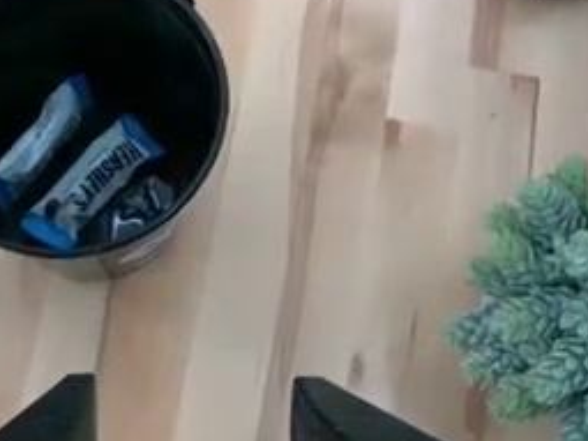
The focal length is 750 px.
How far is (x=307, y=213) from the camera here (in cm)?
45.5

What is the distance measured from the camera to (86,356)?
1.337 ft

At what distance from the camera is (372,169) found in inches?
18.50

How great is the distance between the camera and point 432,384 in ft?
1.423

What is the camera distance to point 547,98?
50.1 cm

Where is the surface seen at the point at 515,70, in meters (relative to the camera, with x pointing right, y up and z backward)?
(0.130, 0.090, -0.504)

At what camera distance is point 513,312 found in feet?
1.143

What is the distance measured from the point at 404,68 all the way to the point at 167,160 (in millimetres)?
163

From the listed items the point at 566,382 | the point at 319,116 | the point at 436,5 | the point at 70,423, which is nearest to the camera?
the point at 70,423

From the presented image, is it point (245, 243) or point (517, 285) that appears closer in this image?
point (517, 285)

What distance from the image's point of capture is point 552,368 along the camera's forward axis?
0.329m

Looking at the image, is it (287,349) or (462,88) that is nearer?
(287,349)

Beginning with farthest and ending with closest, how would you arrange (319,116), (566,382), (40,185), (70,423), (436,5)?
(436,5) > (319,116) > (40,185) > (566,382) > (70,423)

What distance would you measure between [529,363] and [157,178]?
216mm

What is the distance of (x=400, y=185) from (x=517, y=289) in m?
0.129

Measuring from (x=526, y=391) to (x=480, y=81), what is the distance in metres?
0.225

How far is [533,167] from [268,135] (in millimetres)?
157

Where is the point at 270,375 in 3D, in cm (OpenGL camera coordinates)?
(-1.4, -8.7, -42.1)

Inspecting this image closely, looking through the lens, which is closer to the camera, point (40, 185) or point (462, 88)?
point (40, 185)

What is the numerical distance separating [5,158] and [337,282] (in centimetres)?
20.3

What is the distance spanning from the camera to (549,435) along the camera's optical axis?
1.425 feet

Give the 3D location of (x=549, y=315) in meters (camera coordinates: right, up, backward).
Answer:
(0.104, -0.040, -0.340)

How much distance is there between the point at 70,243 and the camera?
1.349 feet
